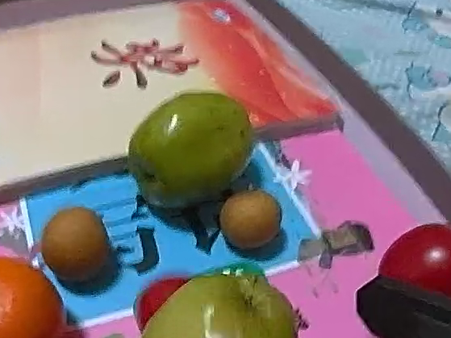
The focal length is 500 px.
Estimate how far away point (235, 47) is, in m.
0.281
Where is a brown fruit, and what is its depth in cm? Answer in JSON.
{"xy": [251, 214], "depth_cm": 18.7}
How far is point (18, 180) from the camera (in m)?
0.197
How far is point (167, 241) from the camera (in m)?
0.196
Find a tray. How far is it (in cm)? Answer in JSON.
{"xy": [403, 185], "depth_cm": 22.3}
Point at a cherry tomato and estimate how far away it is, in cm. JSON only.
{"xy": [435, 257], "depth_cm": 13.3}
